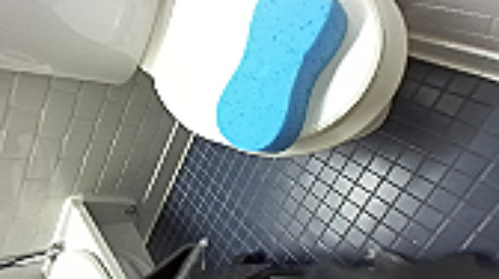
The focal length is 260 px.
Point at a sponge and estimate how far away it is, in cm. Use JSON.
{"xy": [277, 75], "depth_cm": 32.6}
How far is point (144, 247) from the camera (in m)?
1.10
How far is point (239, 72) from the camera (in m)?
0.36
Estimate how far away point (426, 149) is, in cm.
64.1
